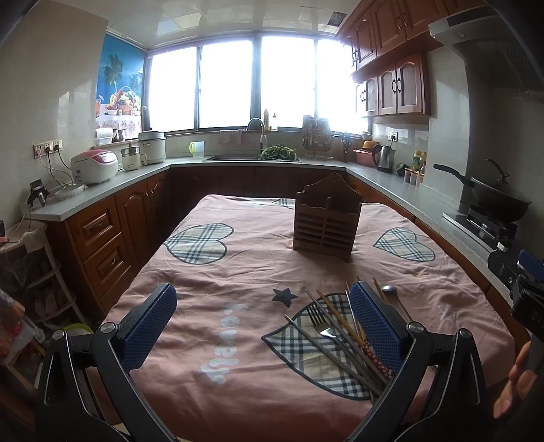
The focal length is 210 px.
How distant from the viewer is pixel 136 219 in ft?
3.911

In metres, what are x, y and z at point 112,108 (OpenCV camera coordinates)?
(-1.469, -1.120, 1.438)

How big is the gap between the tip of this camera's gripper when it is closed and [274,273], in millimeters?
290

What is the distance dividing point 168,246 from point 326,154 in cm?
176.8

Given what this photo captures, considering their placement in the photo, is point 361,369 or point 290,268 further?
point 290,268

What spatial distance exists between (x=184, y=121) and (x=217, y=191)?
1179 millimetres

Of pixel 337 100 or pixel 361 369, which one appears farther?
pixel 337 100

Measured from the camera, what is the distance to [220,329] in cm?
28.1

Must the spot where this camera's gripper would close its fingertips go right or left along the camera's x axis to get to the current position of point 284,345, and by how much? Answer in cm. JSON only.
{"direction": "right", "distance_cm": 3.2}

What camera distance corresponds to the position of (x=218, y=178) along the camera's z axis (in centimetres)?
161.7

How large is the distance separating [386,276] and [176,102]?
2601 mm

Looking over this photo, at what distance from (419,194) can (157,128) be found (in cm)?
267.5

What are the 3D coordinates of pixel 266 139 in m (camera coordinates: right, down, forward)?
(0.050, -0.829, 1.982)

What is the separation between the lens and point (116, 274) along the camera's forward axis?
97.7 cm

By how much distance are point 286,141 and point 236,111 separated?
68.5 centimetres

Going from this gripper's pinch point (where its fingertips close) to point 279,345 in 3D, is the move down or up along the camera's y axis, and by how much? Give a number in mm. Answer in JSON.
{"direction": "down", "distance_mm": 138}

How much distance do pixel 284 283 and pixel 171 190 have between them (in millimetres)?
1571

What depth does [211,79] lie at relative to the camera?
6.359 ft

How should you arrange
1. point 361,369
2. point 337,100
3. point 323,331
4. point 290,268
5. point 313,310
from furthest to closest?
point 337,100 > point 290,268 > point 313,310 > point 323,331 > point 361,369

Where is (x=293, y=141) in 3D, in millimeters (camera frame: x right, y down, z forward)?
(321, -813, 1972)

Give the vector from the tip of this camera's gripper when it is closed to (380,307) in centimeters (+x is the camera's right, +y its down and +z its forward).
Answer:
(5.4, 0.3, -5.3)

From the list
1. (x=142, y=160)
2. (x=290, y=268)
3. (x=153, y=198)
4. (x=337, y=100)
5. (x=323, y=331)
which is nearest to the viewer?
(x=323, y=331)

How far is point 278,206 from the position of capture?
0.781m

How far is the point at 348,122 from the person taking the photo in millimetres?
2031

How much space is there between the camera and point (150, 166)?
150.3cm

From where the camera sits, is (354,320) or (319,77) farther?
(319,77)

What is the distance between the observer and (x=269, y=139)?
1.972 m
